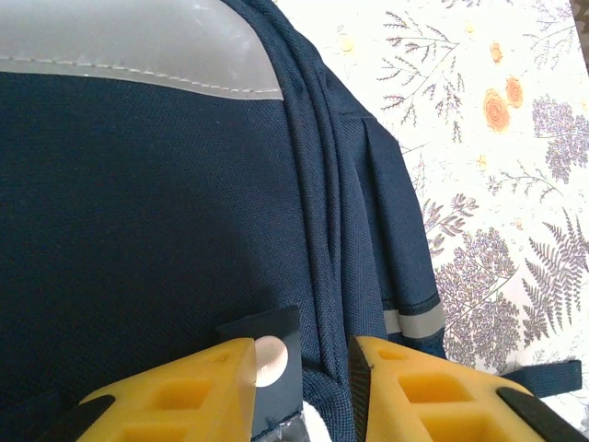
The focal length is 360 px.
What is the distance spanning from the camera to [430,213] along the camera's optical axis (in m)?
0.237

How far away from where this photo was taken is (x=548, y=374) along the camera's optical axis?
0.292 meters

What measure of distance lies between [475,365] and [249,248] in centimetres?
21.1

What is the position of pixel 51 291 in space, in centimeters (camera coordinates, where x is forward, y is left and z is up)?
(8.3, 5.7, -1.6)

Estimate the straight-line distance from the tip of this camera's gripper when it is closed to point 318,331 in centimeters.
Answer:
3.9

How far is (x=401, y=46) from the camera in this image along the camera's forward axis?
0.240 m

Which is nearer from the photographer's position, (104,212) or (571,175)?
(104,212)

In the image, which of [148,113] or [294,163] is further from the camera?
[294,163]

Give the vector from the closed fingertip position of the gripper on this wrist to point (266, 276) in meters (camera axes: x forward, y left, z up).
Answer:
(0.024, 0.012, 0.016)

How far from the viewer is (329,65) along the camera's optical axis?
20.5 centimetres

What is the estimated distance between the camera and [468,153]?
0.267 m

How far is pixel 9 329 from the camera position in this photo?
0.077 m

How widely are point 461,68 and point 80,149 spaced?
0.906 ft

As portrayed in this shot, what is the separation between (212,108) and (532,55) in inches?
13.86

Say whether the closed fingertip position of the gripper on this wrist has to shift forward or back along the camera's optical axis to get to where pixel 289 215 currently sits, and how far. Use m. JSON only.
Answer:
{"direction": "forward", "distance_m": 0.042}

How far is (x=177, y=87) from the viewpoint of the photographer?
0.118 m

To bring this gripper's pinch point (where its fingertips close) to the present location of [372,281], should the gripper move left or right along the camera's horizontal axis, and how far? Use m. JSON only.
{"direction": "right", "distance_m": 0.032}

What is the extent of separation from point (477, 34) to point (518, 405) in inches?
12.47

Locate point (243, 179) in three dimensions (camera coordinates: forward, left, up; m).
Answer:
(0.120, 0.018, 0.014)

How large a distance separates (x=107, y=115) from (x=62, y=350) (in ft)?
0.199

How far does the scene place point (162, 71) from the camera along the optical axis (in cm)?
11.7

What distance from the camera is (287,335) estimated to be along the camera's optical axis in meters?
0.105

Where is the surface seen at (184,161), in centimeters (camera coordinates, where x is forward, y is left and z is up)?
(10.8, 3.4, 1.8)

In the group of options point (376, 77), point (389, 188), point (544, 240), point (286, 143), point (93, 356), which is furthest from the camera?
point (544, 240)

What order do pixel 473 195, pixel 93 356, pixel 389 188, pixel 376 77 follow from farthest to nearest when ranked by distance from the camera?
pixel 473 195 → pixel 376 77 → pixel 389 188 → pixel 93 356

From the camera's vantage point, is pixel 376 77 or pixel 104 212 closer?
pixel 104 212

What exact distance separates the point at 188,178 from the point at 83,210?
30mm
